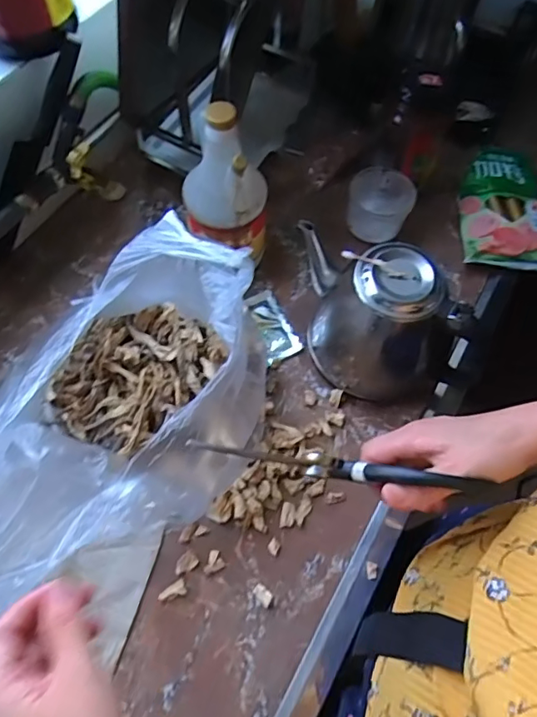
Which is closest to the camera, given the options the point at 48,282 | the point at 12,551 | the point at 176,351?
the point at 12,551

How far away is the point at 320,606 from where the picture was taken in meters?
0.485

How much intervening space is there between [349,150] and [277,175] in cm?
10.6

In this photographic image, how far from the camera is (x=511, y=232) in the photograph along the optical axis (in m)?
0.627

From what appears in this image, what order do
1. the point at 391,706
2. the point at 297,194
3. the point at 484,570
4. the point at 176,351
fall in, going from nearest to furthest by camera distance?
1. the point at 484,570
2. the point at 391,706
3. the point at 176,351
4. the point at 297,194

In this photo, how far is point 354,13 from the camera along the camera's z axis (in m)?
0.686

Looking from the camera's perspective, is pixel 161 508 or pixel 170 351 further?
pixel 170 351

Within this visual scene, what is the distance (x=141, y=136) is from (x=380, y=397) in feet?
1.495

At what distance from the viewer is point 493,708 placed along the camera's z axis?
0.805ft

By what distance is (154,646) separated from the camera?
46.4 cm

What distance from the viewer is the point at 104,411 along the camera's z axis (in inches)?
20.66

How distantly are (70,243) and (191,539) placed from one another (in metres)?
0.390

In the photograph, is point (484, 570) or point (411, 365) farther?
point (411, 365)

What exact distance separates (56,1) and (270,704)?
68.4 centimetres

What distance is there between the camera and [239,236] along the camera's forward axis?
0.545m

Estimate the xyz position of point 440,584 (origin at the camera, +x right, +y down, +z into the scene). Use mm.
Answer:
(125, 162, 381)

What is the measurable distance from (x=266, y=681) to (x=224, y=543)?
0.116 m

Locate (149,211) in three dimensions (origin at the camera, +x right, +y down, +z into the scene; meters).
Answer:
(-0.158, -0.196, 0.670)

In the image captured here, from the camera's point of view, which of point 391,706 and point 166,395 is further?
point 166,395

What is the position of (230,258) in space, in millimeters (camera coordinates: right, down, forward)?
(-27, -72, 361)

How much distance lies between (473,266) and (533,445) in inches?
14.20

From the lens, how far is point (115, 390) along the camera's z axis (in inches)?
21.21

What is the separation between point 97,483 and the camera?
0.419 metres
